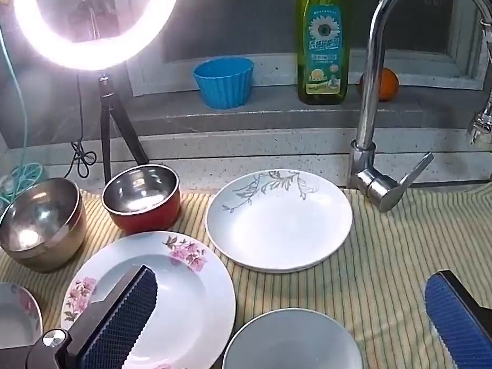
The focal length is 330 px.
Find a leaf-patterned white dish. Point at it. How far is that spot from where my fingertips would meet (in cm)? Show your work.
Where the fingertips would meet: at (290, 268), depth ≈ 12.9 cm
Leaf-patterned white dish: at (278, 221), depth ≈ 42.8 cm
Forward = object depth - fingertip depth = 42.8 - 12.9 = 29.9 cm
Right of the fingertips ≈ -1.4 cm
Down from the fingertips ≈ 2.0 cm
Straight-line distance = √(forward² + right² + down²) = √(29.9² + (-1.4)² + 2.0²) = 30.0 cm
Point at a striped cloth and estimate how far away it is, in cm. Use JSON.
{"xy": [419, 266], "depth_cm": 36.0}
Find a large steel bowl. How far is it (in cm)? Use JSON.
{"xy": [42, 226], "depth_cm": 37.2}
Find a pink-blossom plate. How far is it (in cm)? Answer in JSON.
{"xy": [175, 303], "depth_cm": 32.6}
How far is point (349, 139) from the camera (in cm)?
58.9
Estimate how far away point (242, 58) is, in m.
0.60
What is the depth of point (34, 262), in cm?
30.5
